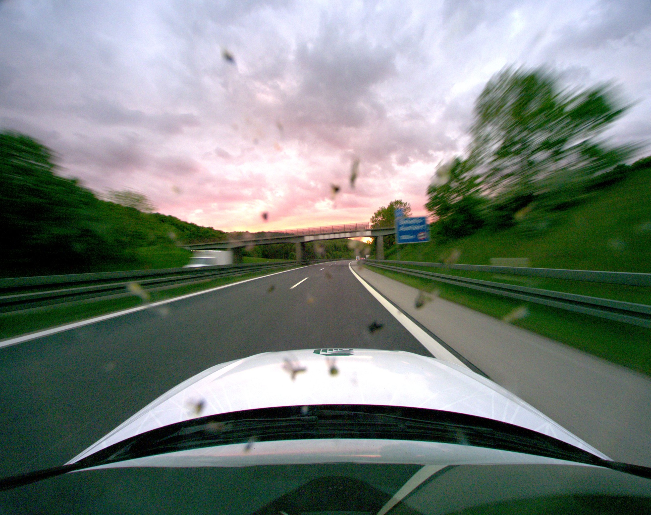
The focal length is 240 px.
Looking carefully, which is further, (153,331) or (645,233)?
(645,233)

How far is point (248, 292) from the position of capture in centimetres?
1130

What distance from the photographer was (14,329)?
5454 mm

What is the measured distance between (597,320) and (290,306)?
696 cm

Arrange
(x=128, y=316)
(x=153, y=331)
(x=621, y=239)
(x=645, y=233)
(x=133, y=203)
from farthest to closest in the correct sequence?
(x=133, y=203), (x=621, y=239), (x=645, y=233), (x=128, y=316), (x=153, y=331)

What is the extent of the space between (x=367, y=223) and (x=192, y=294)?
122 ft

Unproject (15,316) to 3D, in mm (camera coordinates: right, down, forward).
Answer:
(-8482, 1615, 6565)

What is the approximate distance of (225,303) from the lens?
840 cm

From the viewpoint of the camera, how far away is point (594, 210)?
38.4 feet

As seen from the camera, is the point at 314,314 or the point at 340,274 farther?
the point at 340,274

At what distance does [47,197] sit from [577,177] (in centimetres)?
4323

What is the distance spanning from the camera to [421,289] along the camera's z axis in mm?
11060

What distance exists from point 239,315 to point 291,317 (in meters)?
1.45

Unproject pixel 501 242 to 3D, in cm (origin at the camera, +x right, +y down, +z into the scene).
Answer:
(1061, -86, 1508)

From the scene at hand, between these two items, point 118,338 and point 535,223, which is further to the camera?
point 535,223

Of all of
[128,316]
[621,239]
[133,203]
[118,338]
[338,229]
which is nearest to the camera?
[118,338]

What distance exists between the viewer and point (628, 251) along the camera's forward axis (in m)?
7.46

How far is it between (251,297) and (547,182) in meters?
18.0

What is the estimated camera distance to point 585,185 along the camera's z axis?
14.2m

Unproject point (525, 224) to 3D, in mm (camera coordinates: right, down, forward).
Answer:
(10818, -1689, 13462)

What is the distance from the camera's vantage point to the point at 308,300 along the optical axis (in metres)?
8.69

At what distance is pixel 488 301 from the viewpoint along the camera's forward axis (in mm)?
6775

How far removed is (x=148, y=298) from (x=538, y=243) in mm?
17380
